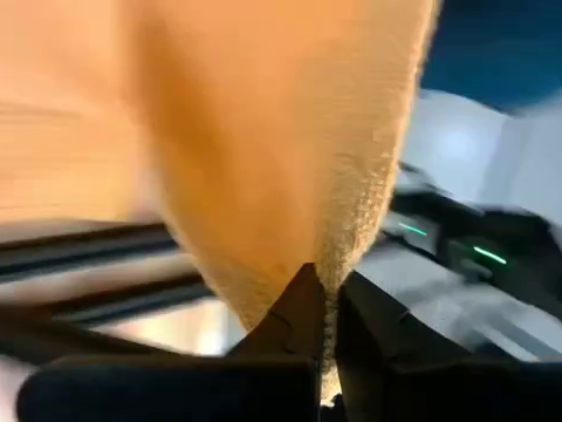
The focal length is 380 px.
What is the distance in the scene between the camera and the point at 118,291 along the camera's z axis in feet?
1.009

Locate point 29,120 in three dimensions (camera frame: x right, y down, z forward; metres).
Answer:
(-0.162, -0.059, 0.242)

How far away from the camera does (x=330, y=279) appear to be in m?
0.090

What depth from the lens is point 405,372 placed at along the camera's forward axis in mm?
49

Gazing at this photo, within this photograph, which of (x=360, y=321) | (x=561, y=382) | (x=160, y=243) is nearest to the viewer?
(x=561, y=382)

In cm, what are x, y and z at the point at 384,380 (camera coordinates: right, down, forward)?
(1.5, 2.5, 5.6)

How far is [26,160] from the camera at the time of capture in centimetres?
24.8

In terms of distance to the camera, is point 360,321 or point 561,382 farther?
point 360,321

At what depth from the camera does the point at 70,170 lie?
0.265 m

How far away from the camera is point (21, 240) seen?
0.864ft

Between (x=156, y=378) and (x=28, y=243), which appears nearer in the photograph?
(x=156, y=378)

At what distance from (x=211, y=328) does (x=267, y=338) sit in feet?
1.106

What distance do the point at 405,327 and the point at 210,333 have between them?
345 mm

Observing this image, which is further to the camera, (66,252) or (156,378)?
(66,252)

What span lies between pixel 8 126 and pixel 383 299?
0.853 ft

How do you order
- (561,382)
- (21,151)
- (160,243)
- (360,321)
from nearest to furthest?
(561,382) → (360,321) → (21,151) → (160,243)

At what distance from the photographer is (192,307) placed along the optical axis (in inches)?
13.91

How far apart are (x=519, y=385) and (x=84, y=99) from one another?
283 millimetres

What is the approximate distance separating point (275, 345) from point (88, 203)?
0.263 metres

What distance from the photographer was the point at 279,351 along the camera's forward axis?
5.9cm

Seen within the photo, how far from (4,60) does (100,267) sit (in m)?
0.153

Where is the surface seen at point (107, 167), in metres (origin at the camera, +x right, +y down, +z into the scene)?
(-0.128, -0.032, 0.277)

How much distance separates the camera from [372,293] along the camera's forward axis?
0.082m
